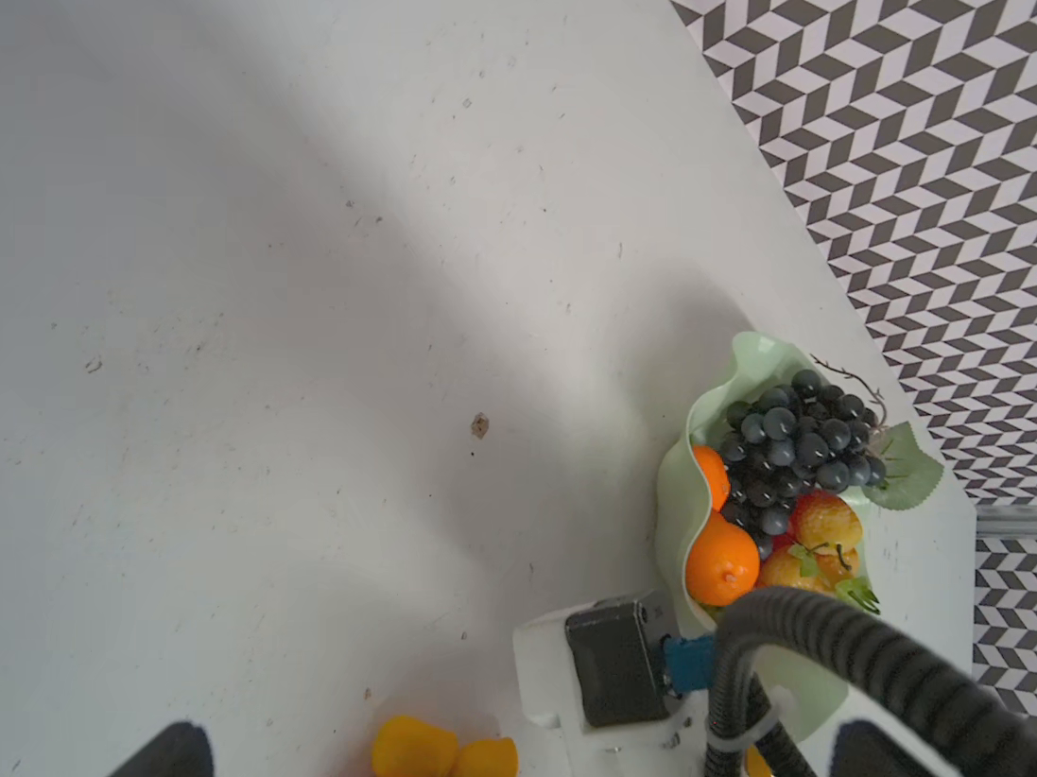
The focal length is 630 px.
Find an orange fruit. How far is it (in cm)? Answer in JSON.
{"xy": [725, 555], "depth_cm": 33.4}
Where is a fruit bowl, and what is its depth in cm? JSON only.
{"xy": [769, 361], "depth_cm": 40.6}
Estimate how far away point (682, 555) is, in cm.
33.8
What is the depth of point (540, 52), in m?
0.383
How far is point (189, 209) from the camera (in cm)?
24.2
